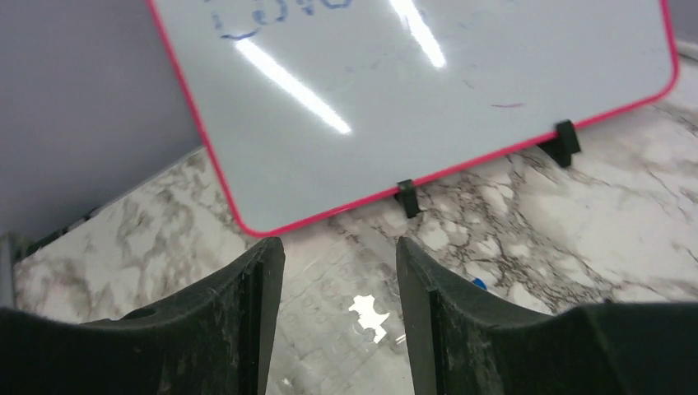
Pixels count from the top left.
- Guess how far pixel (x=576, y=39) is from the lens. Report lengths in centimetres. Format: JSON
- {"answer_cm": 30.8}
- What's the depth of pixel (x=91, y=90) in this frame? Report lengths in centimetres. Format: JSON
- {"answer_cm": 39.2}
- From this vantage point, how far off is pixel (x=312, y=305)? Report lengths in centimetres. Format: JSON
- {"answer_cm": 29.8}
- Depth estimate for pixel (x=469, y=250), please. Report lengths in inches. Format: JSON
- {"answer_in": 11.8}
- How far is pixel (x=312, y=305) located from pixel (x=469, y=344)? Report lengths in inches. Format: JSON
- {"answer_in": 10.1}
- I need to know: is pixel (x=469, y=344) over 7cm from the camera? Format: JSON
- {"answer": false}
